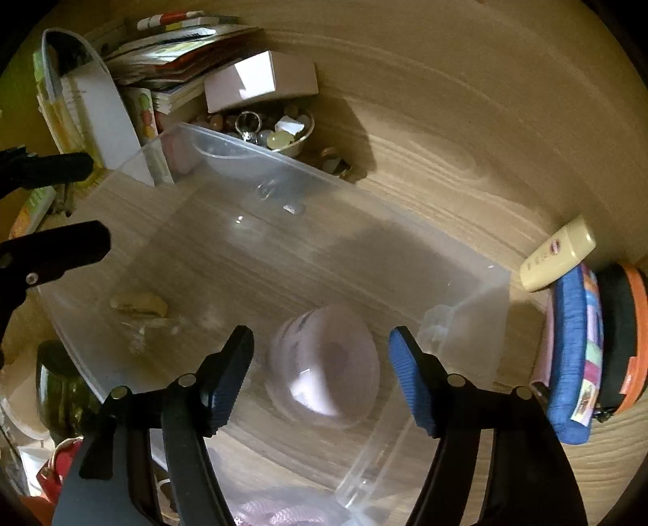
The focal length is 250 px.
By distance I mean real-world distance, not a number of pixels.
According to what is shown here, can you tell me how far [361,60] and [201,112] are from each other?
0.474 ft

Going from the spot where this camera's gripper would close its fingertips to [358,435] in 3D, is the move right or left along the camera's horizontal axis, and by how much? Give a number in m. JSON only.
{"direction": "right", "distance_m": 0.024}

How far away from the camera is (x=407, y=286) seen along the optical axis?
175 millimetres

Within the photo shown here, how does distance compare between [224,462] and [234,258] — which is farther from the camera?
[234,258]

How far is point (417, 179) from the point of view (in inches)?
8.96

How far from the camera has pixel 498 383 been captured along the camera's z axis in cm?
15.7

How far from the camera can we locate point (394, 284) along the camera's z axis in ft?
0.592

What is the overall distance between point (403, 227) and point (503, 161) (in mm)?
143

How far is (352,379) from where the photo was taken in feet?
0.368

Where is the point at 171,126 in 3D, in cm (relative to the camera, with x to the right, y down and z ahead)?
(-12.4, -12.0, 15.6)

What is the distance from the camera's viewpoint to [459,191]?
21.4 cm

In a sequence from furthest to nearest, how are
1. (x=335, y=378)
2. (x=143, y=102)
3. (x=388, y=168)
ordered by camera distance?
(x=388, y=168) → (x=143, y=102) → (x=335, y=378)

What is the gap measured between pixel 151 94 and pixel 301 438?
0.909 ft

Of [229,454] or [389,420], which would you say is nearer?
[229,454]

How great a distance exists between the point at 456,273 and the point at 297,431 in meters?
0.138

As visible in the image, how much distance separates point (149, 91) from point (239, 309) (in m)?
0.193

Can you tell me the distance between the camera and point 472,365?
0.101 meters

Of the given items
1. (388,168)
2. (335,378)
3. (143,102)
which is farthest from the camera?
(388,168)

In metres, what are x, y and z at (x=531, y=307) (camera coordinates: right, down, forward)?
(0.227, 0.041, 0.195)

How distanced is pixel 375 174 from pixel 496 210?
13.4 cm

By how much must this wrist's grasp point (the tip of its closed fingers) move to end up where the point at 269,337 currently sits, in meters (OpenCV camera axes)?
(-0.035, 0.009, 0.032)

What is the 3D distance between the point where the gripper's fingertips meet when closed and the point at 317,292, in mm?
54

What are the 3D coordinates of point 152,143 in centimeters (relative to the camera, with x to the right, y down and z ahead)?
(-12.5, -9.4, 13.8)

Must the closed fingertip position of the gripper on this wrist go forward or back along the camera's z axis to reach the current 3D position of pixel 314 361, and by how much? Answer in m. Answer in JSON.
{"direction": "back", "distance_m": 0.029}

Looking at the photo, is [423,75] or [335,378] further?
[423,75]

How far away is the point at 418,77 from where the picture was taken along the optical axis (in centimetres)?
14.6

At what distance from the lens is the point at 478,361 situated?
0.324 ft
